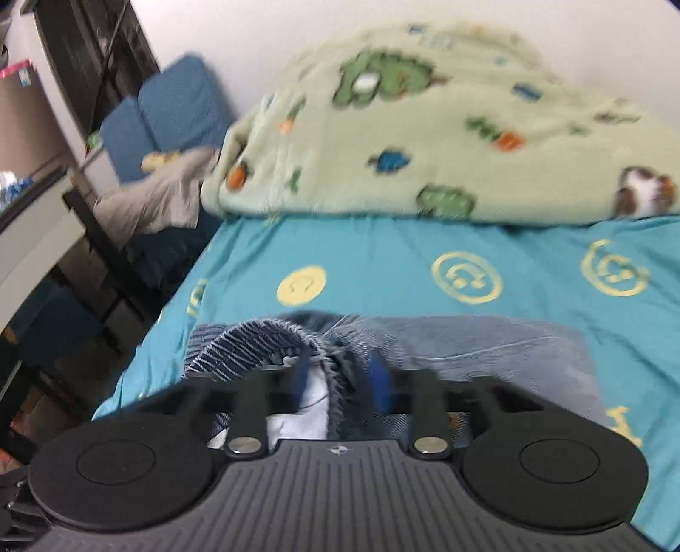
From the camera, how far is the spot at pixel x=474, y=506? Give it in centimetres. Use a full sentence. The distance from the camera to the spot at pixel x=474, y=506 is 3.9 cm.
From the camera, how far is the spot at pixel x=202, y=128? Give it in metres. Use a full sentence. The z-distance from the camera to the spot at pixel x=202, y=128 is 0.977 m.
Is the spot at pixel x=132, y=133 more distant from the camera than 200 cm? No
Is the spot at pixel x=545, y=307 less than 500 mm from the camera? Yes
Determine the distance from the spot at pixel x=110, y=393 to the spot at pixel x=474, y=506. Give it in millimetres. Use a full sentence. Measured point to point, the spot at pixel x=110, y=393 and the spot at pixel x=474, y=506 are 1365 mm apart.
